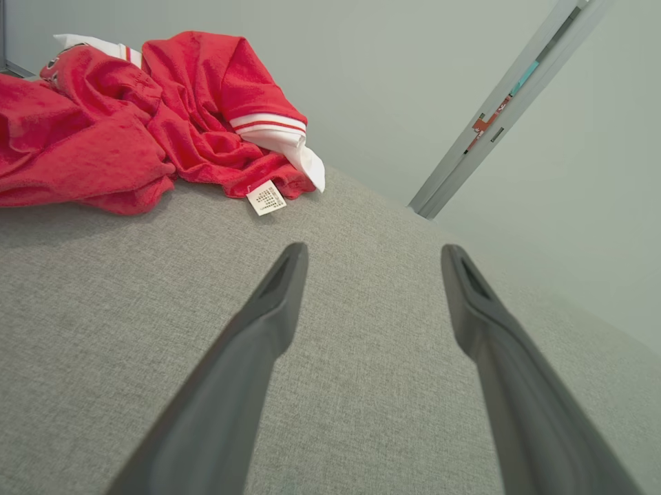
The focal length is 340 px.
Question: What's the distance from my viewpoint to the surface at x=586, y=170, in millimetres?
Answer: approximately 670 millimetres

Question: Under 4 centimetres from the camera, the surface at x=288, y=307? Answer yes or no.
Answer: no

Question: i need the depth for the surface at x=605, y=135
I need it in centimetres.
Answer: approximately 62.2 centimetres

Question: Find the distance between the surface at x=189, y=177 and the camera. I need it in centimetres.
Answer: approximately 28.0 centimetres

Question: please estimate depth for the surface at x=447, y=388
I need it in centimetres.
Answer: approximately 25.9 centimetres

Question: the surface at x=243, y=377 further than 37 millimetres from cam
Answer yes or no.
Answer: yes

